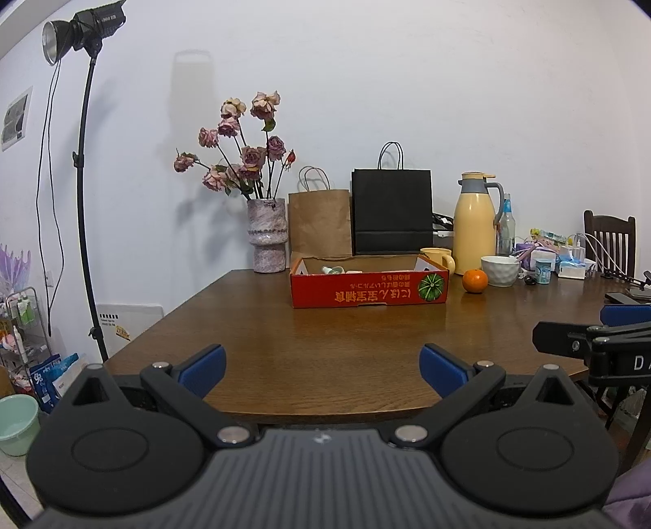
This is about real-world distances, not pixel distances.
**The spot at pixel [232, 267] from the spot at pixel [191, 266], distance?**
Roughly 17.1 cm

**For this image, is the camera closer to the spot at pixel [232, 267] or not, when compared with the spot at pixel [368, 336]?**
No

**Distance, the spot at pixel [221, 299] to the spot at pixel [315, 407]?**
Roughly 46.5 cm

